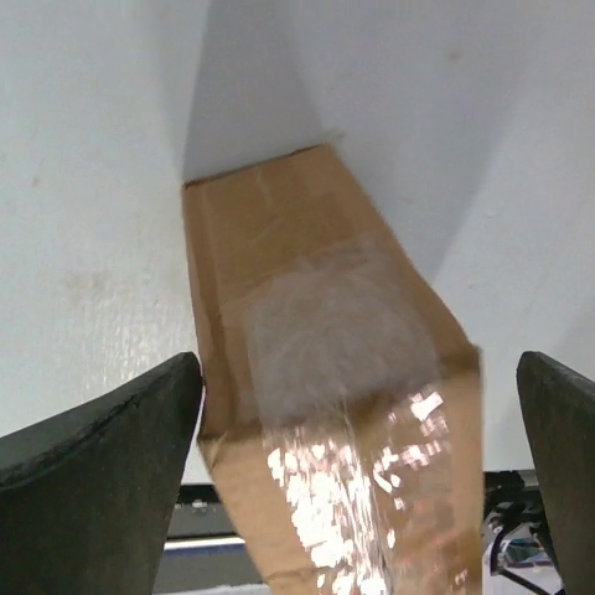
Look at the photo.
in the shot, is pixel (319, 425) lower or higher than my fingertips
lower
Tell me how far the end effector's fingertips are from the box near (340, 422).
1.8 cm
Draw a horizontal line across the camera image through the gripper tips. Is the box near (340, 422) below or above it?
below
